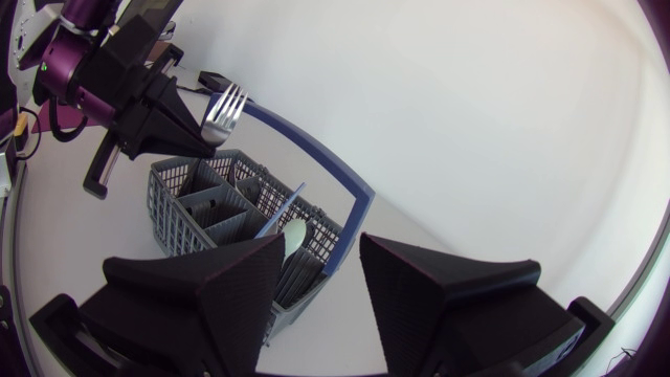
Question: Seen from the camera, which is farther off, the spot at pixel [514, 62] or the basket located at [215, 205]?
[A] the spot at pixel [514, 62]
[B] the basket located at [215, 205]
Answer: A

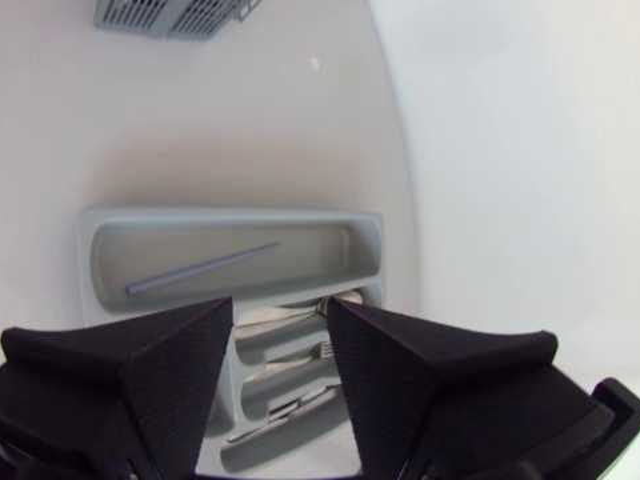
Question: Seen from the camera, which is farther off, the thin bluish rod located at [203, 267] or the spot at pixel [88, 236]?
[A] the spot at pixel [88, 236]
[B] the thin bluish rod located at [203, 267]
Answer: B

